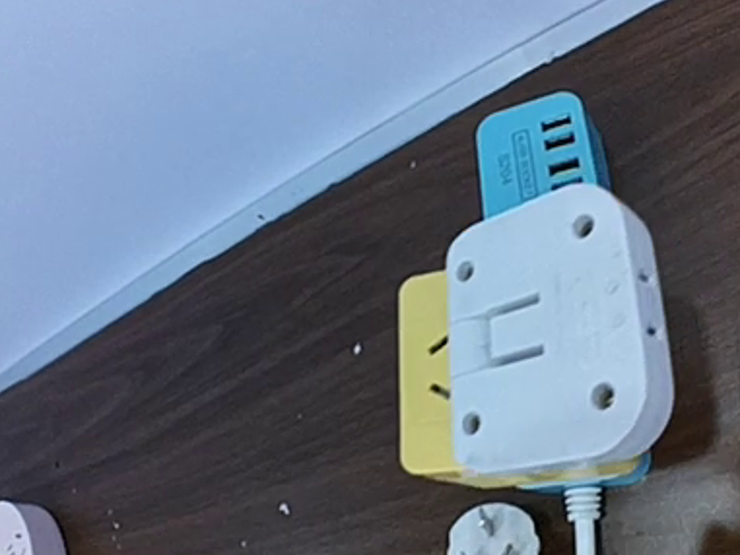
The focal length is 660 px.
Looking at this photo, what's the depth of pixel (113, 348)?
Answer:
Maybe 42.6 centimeters.
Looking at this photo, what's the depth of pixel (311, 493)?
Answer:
Maybe 30.1 centimeters.
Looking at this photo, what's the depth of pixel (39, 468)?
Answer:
Maybe 43.5 centimeters.
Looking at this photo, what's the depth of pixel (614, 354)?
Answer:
Maybe 13.1 centimeters.
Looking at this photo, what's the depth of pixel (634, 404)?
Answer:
Maybe 12.4 centimeters.
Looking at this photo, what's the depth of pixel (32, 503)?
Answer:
Maybe 42.8 centimeters.
